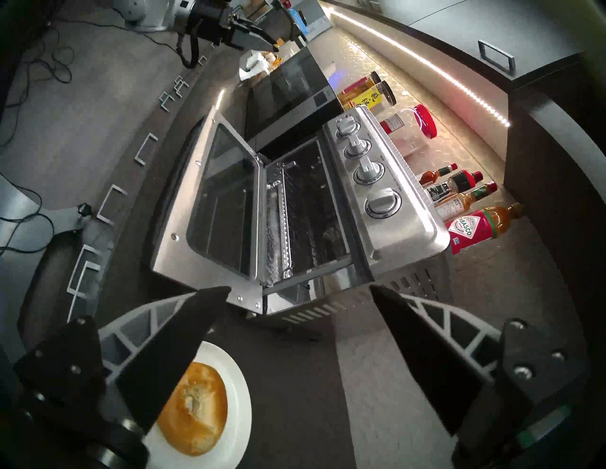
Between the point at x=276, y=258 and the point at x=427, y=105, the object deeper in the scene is the point at x=427, y=105.
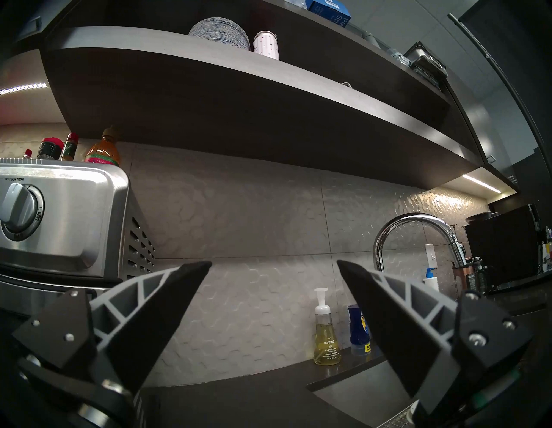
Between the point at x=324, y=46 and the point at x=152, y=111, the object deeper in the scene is the point at x=324, y=46.
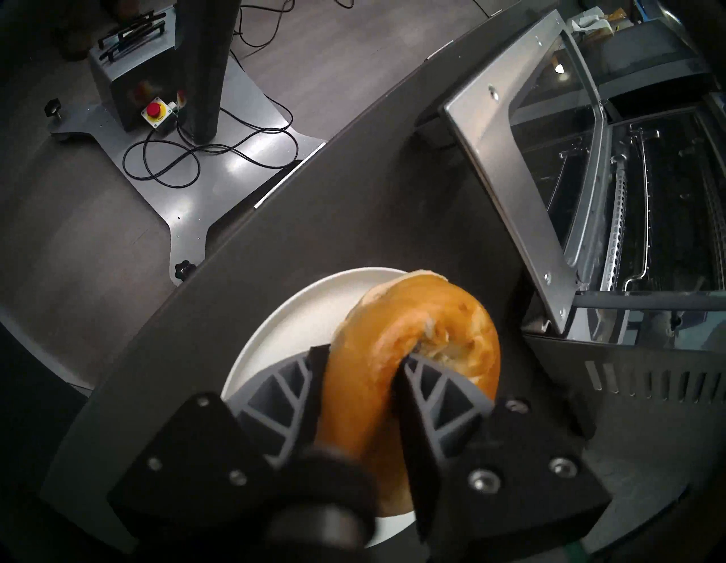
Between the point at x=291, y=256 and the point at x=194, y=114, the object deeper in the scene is the point at x=194, y=114.
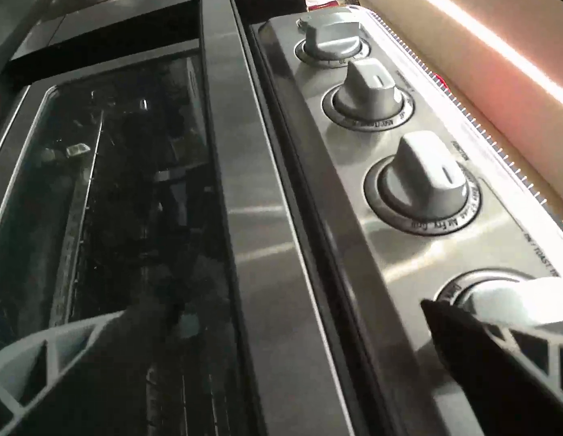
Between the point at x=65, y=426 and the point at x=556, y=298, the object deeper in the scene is the point at x=556, y=298.
